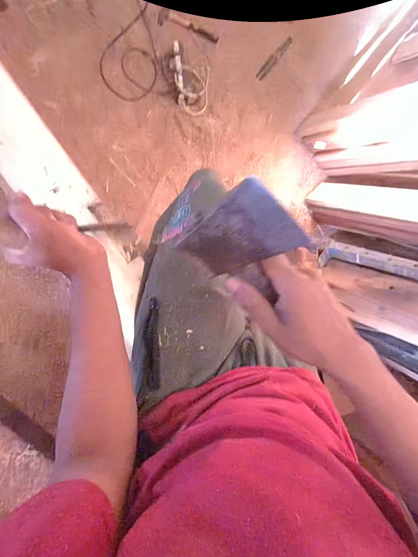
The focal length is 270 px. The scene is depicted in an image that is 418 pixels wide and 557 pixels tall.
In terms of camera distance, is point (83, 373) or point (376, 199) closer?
point (83, 373)

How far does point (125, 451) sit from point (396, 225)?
1.218 metres

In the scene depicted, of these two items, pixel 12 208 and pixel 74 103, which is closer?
pixel 12 208

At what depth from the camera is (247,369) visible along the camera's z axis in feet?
1.282

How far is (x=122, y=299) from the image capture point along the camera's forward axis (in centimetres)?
48.9

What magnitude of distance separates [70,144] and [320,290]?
128.7 centimetres

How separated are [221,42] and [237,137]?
44.2 cm

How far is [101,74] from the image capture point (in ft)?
3.965

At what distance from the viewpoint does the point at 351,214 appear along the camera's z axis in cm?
120.1

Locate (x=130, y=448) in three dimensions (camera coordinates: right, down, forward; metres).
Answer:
(-0.097, 0.210, 0.330)

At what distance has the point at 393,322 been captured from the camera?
0.985m

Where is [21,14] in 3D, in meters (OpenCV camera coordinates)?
(-0.789, -1.114, 1.131)

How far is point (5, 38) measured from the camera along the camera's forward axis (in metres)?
1.116

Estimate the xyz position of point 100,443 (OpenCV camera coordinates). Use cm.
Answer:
(-12.7, 19.3, 31.3)

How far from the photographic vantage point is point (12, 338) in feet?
2.245

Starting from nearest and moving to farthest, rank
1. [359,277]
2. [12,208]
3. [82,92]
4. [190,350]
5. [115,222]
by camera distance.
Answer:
[12,208]
[190,350]
[115,222]
[359,277]
[82,92]

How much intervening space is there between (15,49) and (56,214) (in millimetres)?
1345

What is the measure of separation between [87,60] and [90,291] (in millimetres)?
1411

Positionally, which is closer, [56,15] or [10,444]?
[10,444]

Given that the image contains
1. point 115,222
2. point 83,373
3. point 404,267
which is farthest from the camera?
point 404,267

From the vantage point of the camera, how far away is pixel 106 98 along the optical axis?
121.6 centimetres

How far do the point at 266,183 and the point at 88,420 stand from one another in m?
1.256

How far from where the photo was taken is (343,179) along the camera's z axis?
4.104ft
